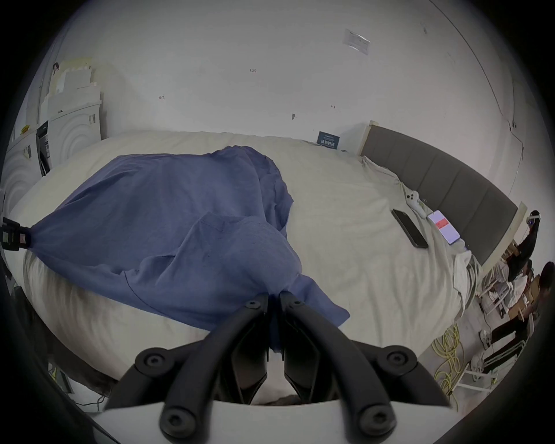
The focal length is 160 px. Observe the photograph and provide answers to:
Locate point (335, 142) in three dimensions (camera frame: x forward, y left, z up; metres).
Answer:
(1.139, -0.449, 0.625)

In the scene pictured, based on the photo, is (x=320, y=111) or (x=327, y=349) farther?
(x=320, y=111)

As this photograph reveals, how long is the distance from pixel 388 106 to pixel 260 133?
1.098 metres

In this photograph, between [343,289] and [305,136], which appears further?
[305,136]

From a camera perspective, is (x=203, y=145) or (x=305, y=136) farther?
(x=305, y=136)

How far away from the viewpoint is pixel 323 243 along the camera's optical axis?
0.931ft

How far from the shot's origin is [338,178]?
54.7 cm

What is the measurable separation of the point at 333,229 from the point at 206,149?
532 millimetres

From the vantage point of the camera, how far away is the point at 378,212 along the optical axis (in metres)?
0.426

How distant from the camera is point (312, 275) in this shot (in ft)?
0.739

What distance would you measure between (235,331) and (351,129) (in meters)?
1.413

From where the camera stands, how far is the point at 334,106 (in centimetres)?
96.0

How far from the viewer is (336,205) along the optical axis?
1.301 feet

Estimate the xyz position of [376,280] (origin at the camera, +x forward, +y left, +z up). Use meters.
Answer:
(0.235, -0.166, -0.097)

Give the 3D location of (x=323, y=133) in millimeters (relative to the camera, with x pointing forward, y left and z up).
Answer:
(1090, -340, 665)

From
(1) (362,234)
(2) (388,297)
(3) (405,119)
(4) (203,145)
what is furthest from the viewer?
(3) (405,119)

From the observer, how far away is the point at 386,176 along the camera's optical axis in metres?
0.730

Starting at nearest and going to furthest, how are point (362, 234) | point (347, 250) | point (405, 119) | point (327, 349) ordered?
point (327, 349)
point (347, 250)
point (362, 234)
point (405, 119)

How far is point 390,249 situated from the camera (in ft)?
1.007

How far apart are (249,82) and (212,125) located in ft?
1.285

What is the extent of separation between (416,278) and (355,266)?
16.2 cm

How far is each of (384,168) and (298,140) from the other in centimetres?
59.5

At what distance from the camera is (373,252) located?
290mm
